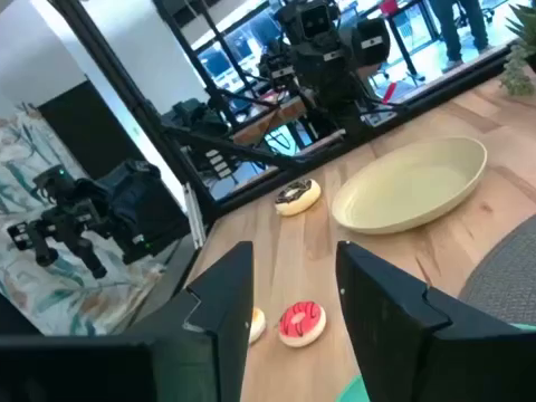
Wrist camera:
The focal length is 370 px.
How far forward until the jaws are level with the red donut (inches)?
7.3

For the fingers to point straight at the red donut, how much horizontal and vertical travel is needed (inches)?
0.9 right, 6.9 down

